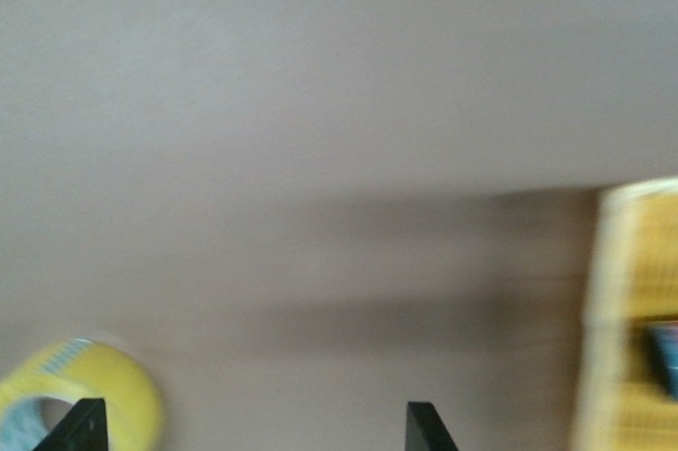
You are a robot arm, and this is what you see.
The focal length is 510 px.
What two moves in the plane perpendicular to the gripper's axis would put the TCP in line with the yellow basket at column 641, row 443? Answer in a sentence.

Aiming the tool tip at the yellow basket without moving forward requires 243 millimetres right and 103 millimetres down.

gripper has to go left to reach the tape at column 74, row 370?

yes

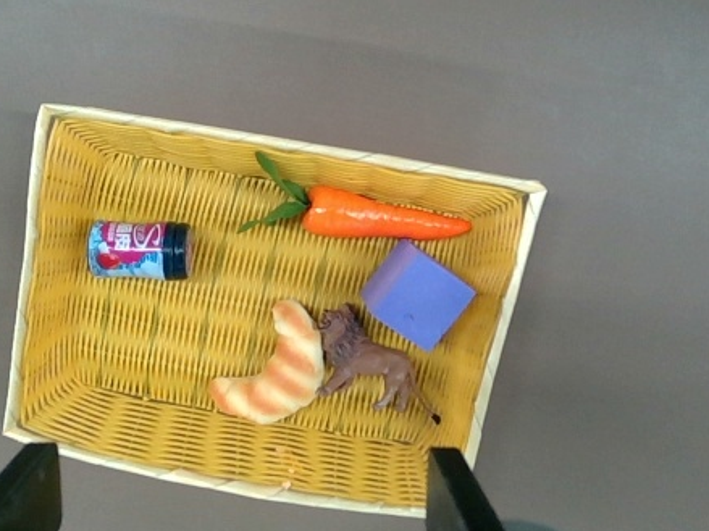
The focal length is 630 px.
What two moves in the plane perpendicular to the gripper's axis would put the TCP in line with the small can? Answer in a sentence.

Aiming the tool tip at the small can without moving forward requires 111 millimetres left and 7 millimetres up.

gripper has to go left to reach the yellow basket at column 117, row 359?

yes

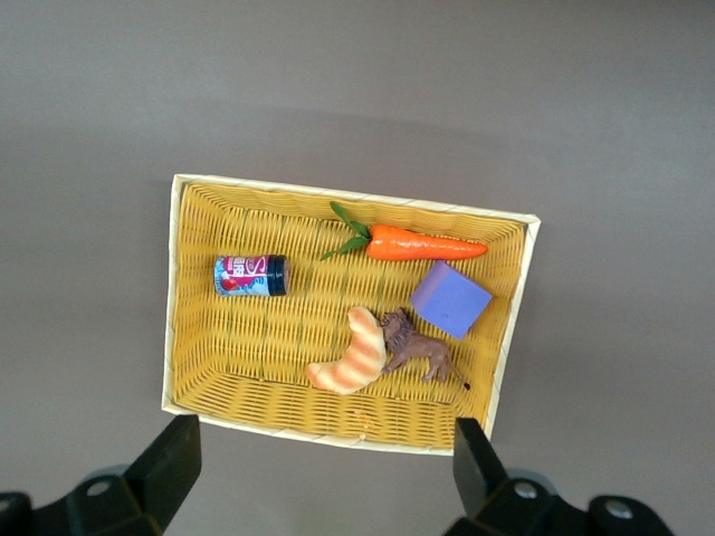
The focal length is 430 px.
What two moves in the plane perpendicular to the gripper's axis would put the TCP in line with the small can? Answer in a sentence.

Aiming the tool tip at the small can without moving forward requires 93 millimetres left and 18 millimetres up.

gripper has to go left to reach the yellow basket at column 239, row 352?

yes

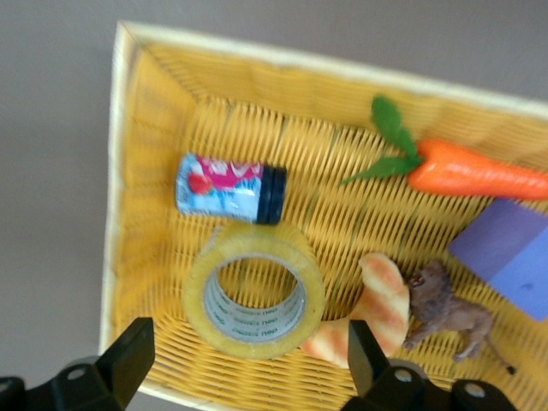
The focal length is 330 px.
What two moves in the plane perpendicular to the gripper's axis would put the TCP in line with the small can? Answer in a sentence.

Aiming the tool tip at the small can without moving forward requires 10 millimetres left and 61 millimetres up.

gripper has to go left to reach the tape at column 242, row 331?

yes

